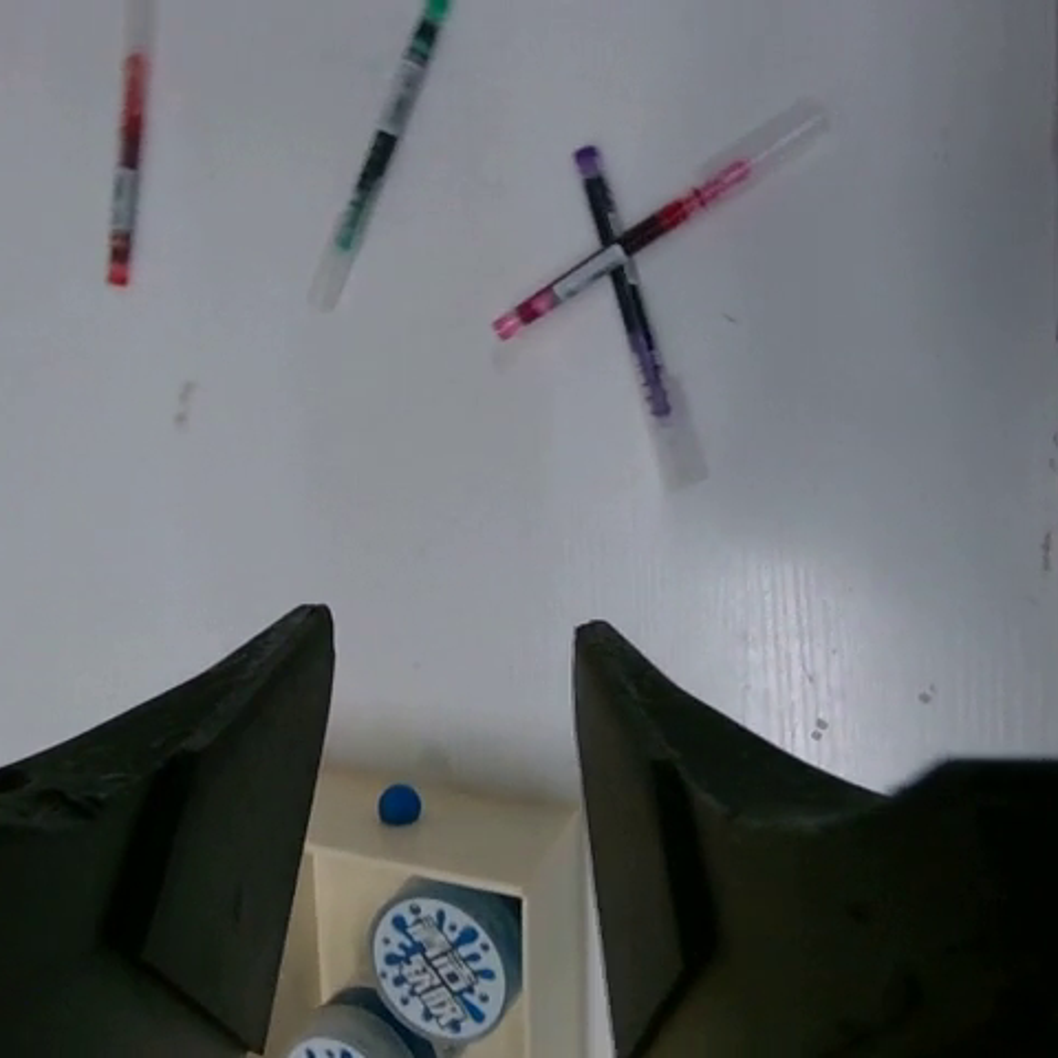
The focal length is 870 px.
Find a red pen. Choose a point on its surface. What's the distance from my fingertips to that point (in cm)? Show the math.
Where the fingertips would meet: at (447, 633), depth: about 14.9 cm
Red pen: at (787, 131), depth: about 31.6 cm
Ahead = object depth - fingertip depth = 31.6 - 14.9 = 16.7 cm
Right of the fingertips: about 11.8 cm
Down from the fingertips: about -16.6 cm
Distance = sqrt(ahead^2 + right^2 + down^2) = sqrt(16.7^2 + 11.8^2 + (-16.6)^2) = 26.3 cm
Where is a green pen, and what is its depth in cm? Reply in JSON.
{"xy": [342, 247], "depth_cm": 39.6}
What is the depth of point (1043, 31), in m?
0.282
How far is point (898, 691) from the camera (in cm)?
32.7
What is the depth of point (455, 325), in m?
0.379
